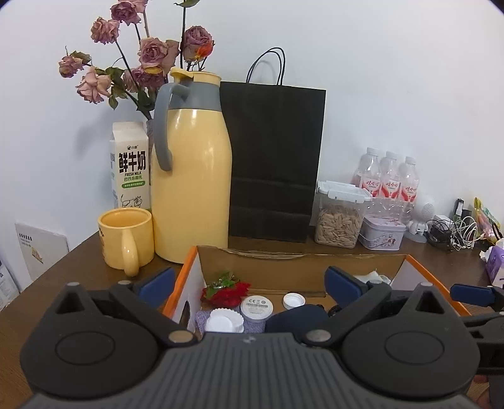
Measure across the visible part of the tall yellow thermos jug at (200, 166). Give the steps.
Physical span ≈ 13.4 cm
Edges: (150, 164), (231, 168)
Apparent span = √((231 − 150)² + (168 − 164)²) = 81 px
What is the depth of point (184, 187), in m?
0.344
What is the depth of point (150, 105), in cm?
43.9
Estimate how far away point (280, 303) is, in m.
0.306
